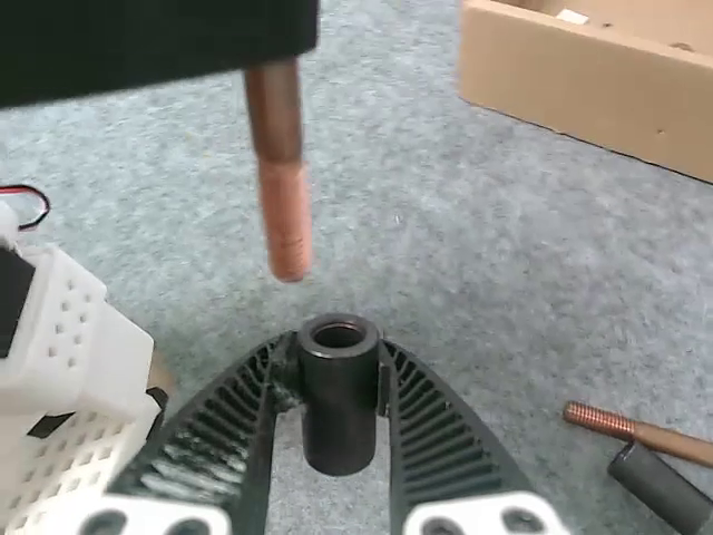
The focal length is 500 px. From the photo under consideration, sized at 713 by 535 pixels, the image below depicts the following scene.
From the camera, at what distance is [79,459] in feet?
0.745

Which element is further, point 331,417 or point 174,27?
point 331,417

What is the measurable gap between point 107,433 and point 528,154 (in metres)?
0.262

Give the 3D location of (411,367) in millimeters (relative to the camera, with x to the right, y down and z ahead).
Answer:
(14, 24, 116)

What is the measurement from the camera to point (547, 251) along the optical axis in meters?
0.262

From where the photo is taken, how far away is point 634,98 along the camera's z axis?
0.840 ft

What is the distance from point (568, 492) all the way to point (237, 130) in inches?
10.75

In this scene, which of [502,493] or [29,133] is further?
[29,133]

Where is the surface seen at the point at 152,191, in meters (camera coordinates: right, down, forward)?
(-0.124, -0.043, 0.316)

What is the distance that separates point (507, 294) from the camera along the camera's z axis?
25.3cm

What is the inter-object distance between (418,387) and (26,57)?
3.43 inches

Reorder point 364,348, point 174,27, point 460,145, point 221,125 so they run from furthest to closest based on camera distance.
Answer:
point 221,125, point 460,145, point 364,348, point 174,27

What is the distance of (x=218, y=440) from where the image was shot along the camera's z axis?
9.1 cm

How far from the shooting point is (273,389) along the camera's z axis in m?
0.109

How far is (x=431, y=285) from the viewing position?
0.856ft

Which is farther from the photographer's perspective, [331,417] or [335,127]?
[335,127]

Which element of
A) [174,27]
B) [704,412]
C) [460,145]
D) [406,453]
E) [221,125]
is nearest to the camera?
[174,27]

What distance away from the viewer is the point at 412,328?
0.824 ft

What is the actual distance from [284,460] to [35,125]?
0.987 feet

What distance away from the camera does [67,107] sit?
0.368 metres

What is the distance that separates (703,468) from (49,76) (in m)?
0.254

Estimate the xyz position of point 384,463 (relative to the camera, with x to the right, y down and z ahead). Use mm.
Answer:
(15, 89, 223)

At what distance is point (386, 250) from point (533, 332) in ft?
0.279
